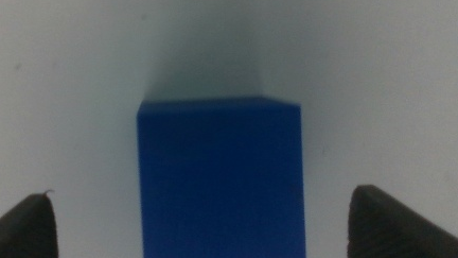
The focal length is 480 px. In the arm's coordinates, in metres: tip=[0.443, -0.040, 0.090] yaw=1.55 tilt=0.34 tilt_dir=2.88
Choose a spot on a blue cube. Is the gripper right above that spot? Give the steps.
Blue cube: pixel (222, 175)
Spot straight below the gripper: (195, 193)
Offset right in the picture ≈ 0.009 m
Offset up in the picture ≈ 0.005 m
Picture right, in the arm's axes = (cos(yaw), sin(yaw)) = (cos(1.55), sin(1.55)) = (0.021, 1.000)
Picture up, in the arm's axes = (-sin(yaw), cos(yaw)) = (-1.000, 0.021)
Move = offset right · picture right + offset up · picture up = 0.009 · (0.021, 1.000) + 0.005 · (-1.000, 0.021) = (-0.005, 0.009) m
Goal = tip + move = (0.443, -0.040) + (-0.005, 0.009) = (0.438, -0.031) m
Length of the move = √((-0.005)² + 0.009²) = 0.010 m
Lined up (within 0.02 m)? 0.010 < 0.02, so yes
